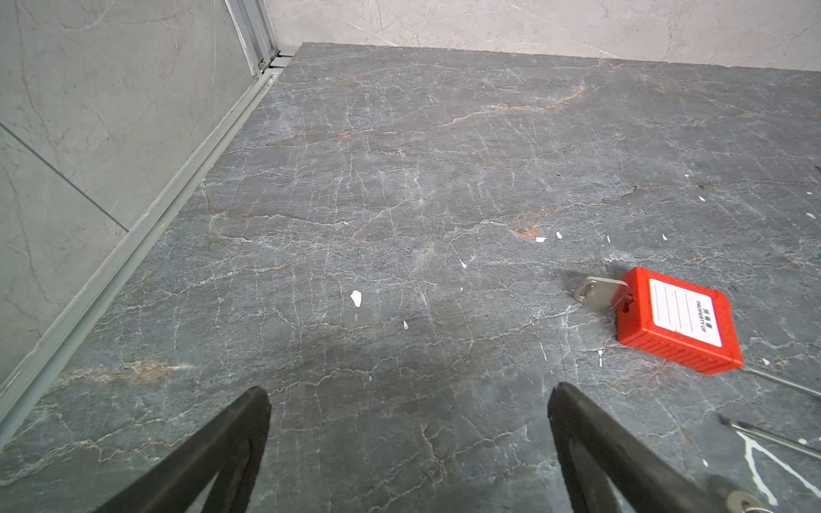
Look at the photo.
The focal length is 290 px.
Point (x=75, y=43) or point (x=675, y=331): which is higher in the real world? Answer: Point (x=75, y=43).
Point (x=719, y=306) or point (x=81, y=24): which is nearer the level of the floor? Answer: Point (x=719, y=306).
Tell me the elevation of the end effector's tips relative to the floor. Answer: 5.6 cm.
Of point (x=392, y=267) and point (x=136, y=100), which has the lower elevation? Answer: Point (x=392, y=267).
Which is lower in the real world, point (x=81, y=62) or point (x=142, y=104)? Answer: Point (x=142, y=104).
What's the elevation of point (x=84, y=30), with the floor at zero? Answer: 7.4 cm.
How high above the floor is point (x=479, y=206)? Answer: 0.0 cm.
